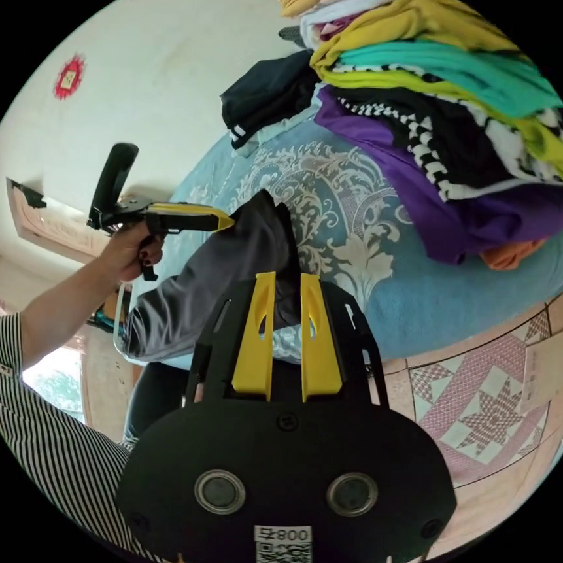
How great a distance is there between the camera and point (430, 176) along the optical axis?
0.392 ft

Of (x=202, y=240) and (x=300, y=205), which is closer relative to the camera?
(x=300, y=205)

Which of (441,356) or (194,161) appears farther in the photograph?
(194,161)

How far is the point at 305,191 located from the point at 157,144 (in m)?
1.194

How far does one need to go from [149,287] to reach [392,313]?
1173 millimetres

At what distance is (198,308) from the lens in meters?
0.442

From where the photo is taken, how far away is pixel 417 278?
0.580 feet

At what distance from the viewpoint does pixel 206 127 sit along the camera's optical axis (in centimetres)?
80.6

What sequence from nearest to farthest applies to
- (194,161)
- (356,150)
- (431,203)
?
1. (431,203)
2. (356,150)
3. (194,161)

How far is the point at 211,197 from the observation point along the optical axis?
2.148ft

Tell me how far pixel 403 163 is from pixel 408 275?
133 millimetres

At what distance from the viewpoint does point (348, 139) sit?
0.857 ft

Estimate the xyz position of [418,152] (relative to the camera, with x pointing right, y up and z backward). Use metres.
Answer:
(0.133, 0.128, -0.123)

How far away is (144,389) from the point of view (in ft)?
1.753

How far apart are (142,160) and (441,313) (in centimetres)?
160.2

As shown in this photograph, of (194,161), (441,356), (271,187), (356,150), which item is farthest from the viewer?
(194,161)

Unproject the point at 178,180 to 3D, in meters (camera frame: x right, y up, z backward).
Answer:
(-0.767, 0.736, -1.128)

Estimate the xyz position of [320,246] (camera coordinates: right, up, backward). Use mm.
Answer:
(59, 53, -272)

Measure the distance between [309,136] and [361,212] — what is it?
11.90 inches

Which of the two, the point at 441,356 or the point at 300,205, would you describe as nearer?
the point at 300,205

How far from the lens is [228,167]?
64.7cm

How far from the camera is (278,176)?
0.403 m

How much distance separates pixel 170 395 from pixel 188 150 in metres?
1.333
